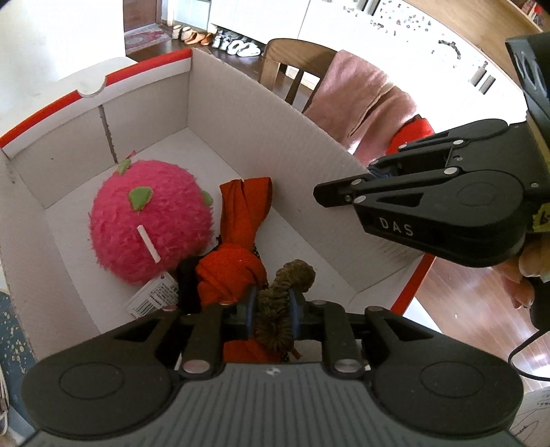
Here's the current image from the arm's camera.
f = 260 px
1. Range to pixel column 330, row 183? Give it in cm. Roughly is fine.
Roughly 17 centimetres from the viewpoint.
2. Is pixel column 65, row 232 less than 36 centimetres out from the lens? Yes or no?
yes
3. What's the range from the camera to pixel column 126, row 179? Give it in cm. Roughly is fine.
That's 15 centimetres.
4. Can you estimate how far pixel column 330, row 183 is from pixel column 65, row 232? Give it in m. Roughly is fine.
Roughly 0.24 metres.
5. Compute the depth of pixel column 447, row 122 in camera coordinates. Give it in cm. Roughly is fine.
I'd say 124 centimetres.
